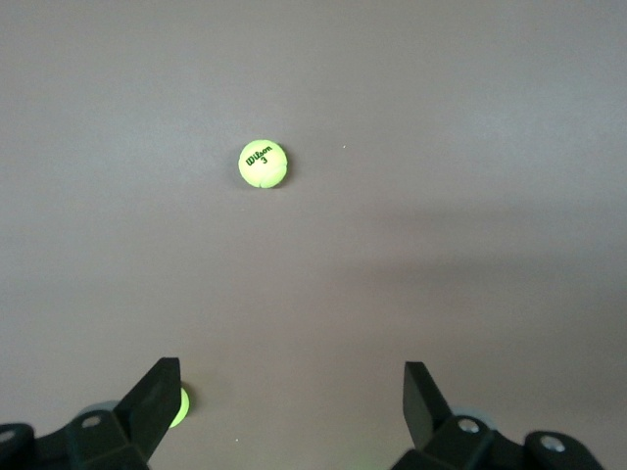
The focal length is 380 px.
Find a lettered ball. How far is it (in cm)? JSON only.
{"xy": [263, 163], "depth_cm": 51.8}
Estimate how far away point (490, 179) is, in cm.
58.4
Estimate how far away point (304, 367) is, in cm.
63.5
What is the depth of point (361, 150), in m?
0.576
